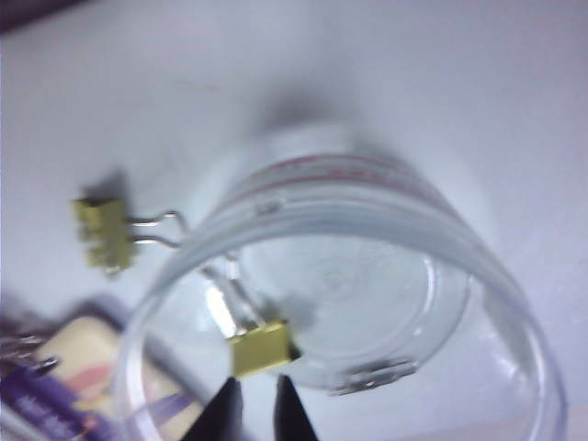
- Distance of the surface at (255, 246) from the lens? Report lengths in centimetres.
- 14.8 centimetres.
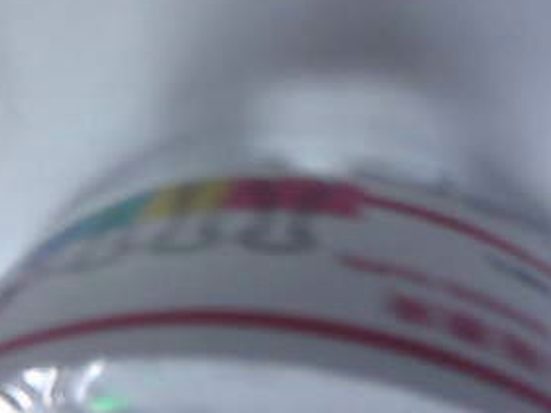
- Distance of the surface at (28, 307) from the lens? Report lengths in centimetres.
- 9.6 centimetres.
